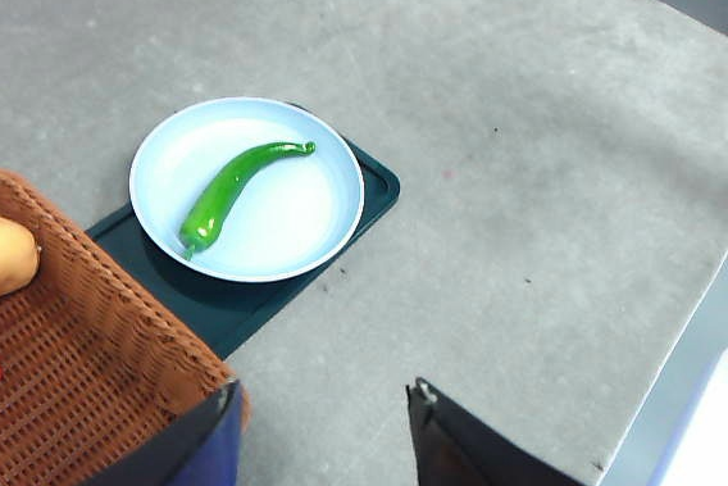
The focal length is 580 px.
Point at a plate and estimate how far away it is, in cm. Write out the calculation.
Location: (296, 213)
Opposite edges: (130, 189), (363, 189)
Size in the image = 363 − 130 = 233 px
True size ≈ 20.3 cm
Depth = focal length × true size ÷ size in the image = 580 × 20.3 ÷ 233 = 50.5 cm
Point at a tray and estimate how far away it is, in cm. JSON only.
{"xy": [224, 312], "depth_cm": 46.7}
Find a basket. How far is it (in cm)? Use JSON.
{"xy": [103, 367], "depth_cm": 42.2}
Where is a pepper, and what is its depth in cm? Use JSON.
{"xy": [203, 226], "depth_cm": 47.6}
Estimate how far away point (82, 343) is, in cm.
42.9
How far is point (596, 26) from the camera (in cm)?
73.1
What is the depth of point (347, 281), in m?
0.498
